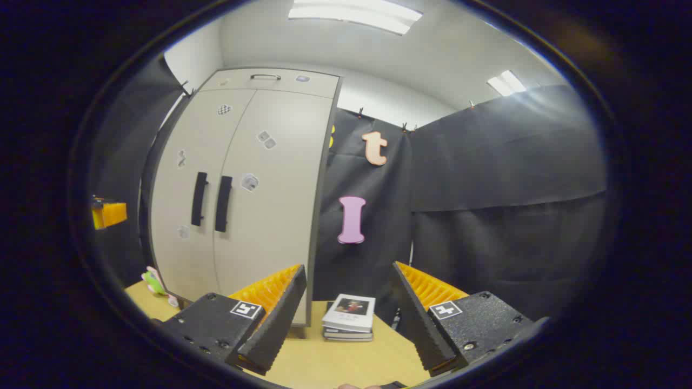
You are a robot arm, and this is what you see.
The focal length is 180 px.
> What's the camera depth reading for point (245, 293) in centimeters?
8.1 cm.
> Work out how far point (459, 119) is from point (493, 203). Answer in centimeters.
66.3 cm.
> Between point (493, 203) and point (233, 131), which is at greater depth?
Point (493, 203).
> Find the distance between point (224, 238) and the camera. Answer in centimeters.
34.4 cm.
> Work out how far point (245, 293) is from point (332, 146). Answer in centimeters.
106.6 cm.
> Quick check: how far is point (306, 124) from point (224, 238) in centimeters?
41.1 cm.
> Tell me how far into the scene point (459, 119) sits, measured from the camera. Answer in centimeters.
86.2 cm.
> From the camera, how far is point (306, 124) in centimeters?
43.9 cm.
